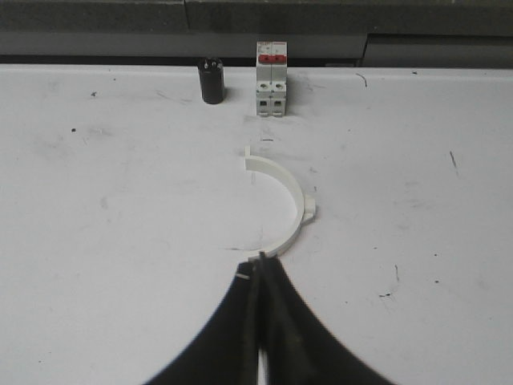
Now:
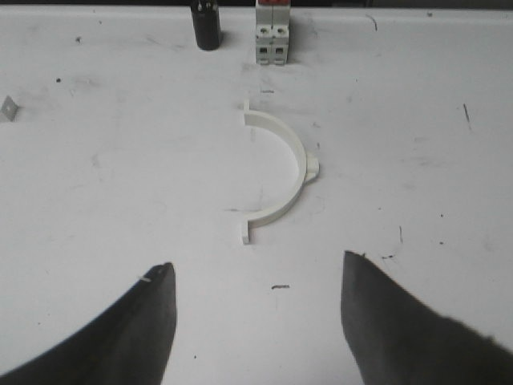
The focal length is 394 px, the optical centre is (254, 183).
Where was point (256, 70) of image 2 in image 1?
[256, 121]
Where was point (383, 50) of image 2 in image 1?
[373, 104]
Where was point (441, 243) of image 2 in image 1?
[436, 282]
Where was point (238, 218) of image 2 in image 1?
[239, 256]
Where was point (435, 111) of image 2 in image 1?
[424, 158]
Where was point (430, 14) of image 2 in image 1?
[414, 73]
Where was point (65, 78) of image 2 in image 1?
[79, 128]
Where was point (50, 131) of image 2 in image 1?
[62, 176]
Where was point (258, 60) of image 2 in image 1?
[258, 112]
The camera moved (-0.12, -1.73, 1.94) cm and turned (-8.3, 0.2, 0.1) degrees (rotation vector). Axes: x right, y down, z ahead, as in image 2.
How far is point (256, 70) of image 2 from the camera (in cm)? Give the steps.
Same point in image 1: (256, 121)
Lens distortion: small
With the camera's turn undone = (256, 121) rotated by (8.3, -0.2, -0.1) degrees = (255, 61)
Parallax in y = 61 - 70 = -9 px, too small to triangulate
Depth by eye ≈ 44.7 cm
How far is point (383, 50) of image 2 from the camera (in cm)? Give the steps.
Same point in image 1: (373, 104)
Lens distortion: small
With the camera's turn undone = (373, 104) rotated by (8.3, -0.2, -0.1) degrees = (376, 42)
Parallax in y = 42 - 50 = -8 px, too small to triangulate
Depth by eye ≈ 45.7 cm
